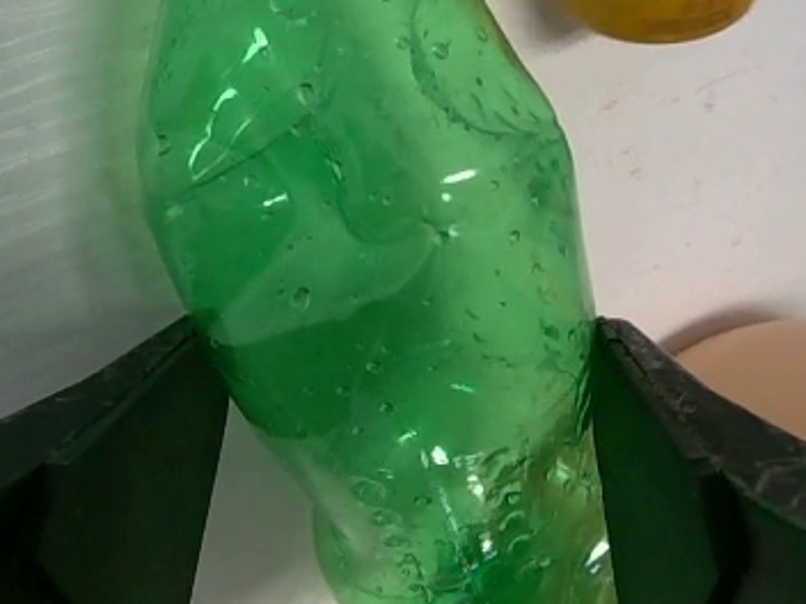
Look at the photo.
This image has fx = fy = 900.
distance from fingertips to the green bottle located at (369,273): 4 cm.
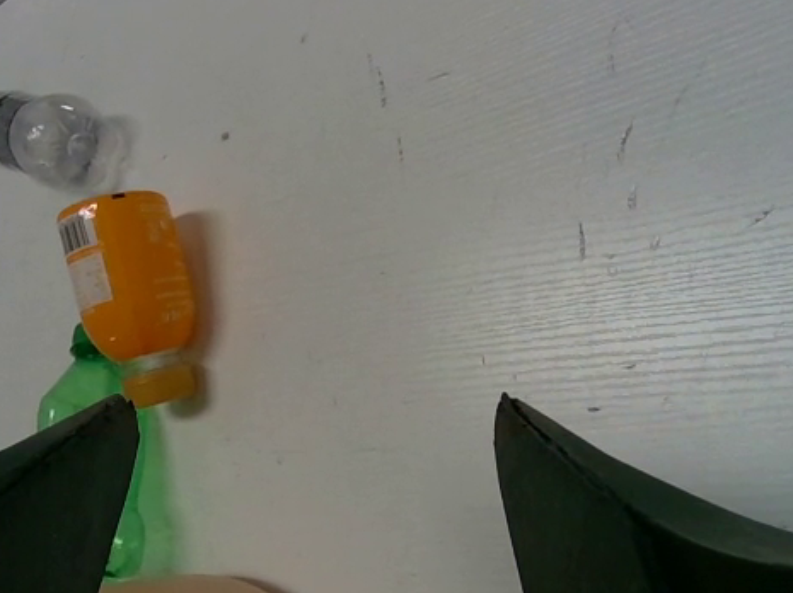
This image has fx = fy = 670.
distance from fingertips to the orange bottle located at (130,275): 24 cm.
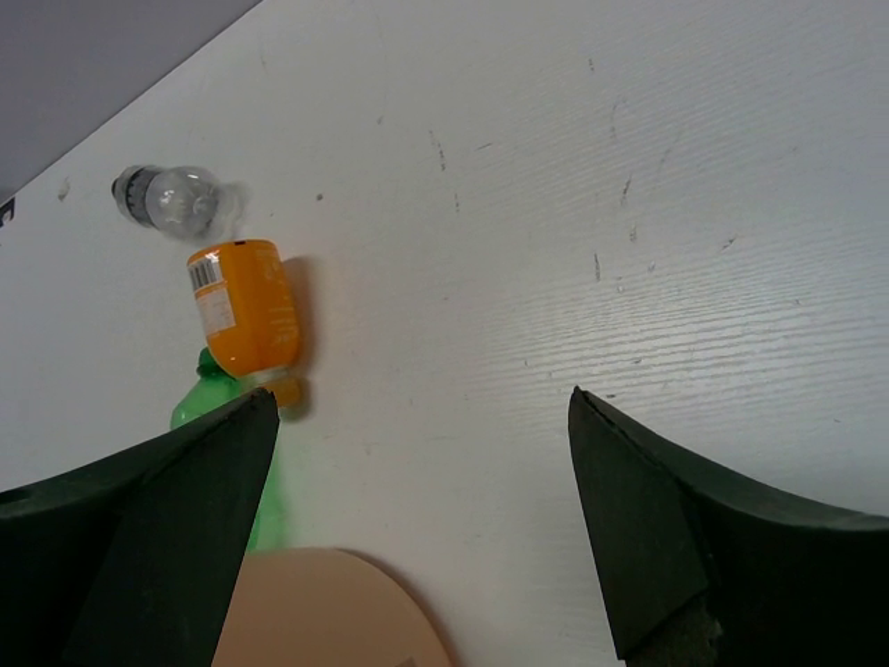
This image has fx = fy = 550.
distance from fingertips to the orange bottle located at (243,313): 25 cm.
